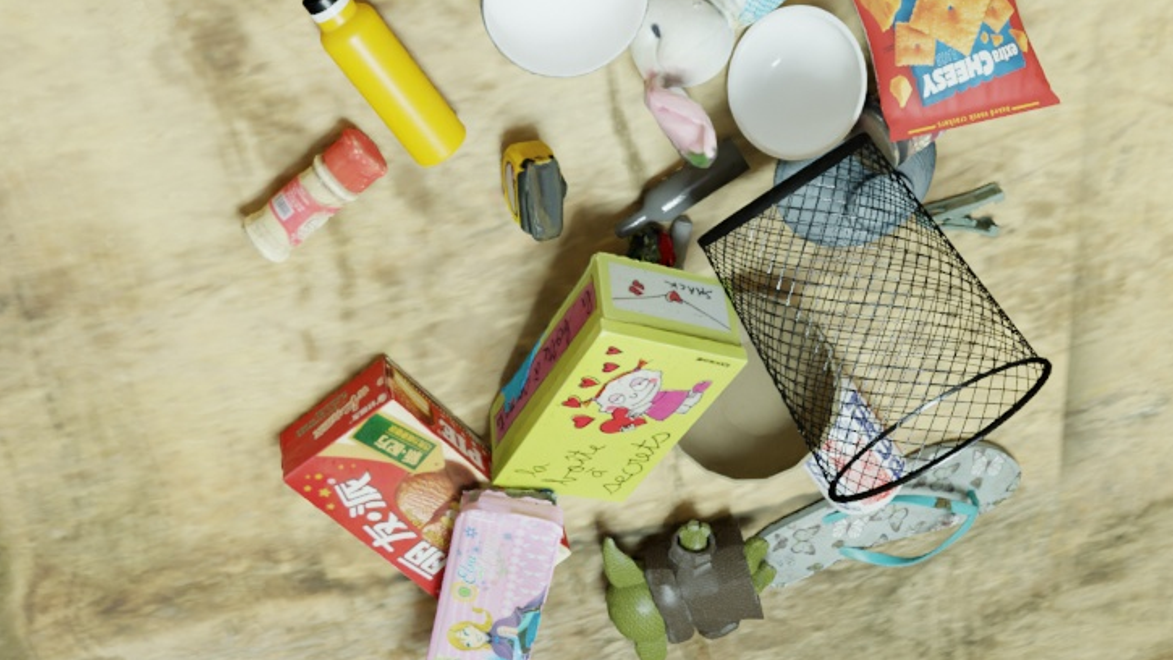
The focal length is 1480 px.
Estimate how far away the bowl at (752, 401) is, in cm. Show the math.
Edges: (754, 342), (690, 457)
Real span ≈ 10.7 cm
Apparent span = √((754 − 690)² + (457 − 342)²) = 132 px
Depth = focal length × real span ÷ apparent span = 1480 × 10.7 ÷ 132 = 120.0 cm
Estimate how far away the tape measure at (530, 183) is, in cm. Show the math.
Edges: (523, 140), (547, 240)
Real span ≈ 7.5 cm
Apparent span = √((547 − 523)² + (240 − 140)²) = 103 px
Depth = focal length × real span ÷ apparent span = 1480 × 7.5 ÷ 103 = 107.8 cm
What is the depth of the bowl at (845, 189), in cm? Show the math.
Edges: (778, 205), (929, 186)
Real span ≈ 11.9 cm
Apparent span = √((929 − 778)² + (205 − 186)²) = 152 px
Depth = focal length × real span ÷ apparent span = 1480 × 11.9 ÷ 152 = 115.9 cm
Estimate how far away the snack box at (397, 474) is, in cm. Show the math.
Edges: (279, 434), (445, 562)
Real span ≈ 17.0 cm
Apparent span = √((445 − 279)² + (562 − 434)²) = 210 px
Depth = focal length × real span ÷ apparent span = 1480 × 17.0 ÷ 210 = 119.8 cm
